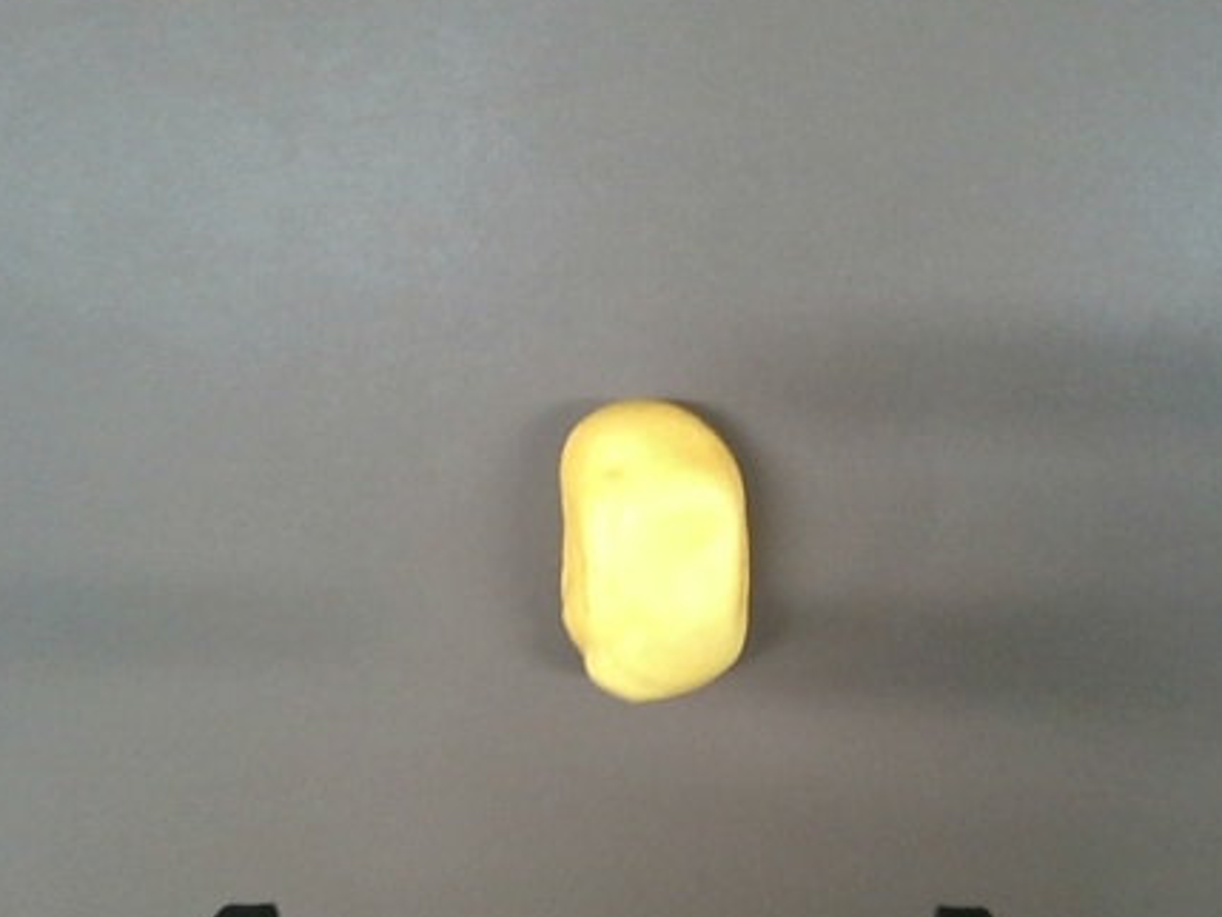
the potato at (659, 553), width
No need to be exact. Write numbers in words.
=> Six centimetres.
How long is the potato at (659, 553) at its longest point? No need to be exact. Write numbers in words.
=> Nine centimetres.
